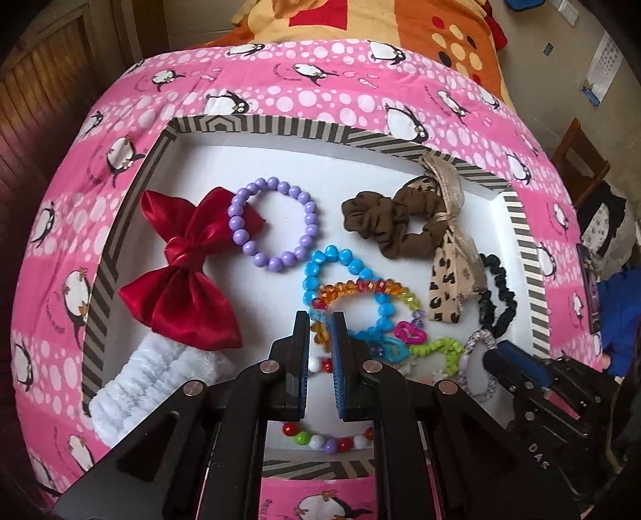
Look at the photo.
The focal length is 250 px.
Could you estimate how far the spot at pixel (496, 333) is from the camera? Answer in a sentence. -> The spot at pixel (496, 333) has a depth from the camera of 15.4 cm.
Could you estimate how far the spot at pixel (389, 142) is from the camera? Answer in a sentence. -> The spot at pixel (389, 142) has a depth from the camera of 17.7 cm.
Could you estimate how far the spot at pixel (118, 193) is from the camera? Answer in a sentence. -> The spot at pixel (118, 193) has a depth from the camera of 15.8 cm.
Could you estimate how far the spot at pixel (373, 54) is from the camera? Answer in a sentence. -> The spot at pixel (373, 54) has a depth from the camera of 23.2 cm.
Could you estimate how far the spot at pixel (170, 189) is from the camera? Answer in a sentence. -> The spot at pixel (170, 189) has a depth from the camera of 16.3 cm.
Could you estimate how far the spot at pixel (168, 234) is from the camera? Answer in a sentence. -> The spot at pixel (168, 234) has a depth from the camera of 12.4 cm.
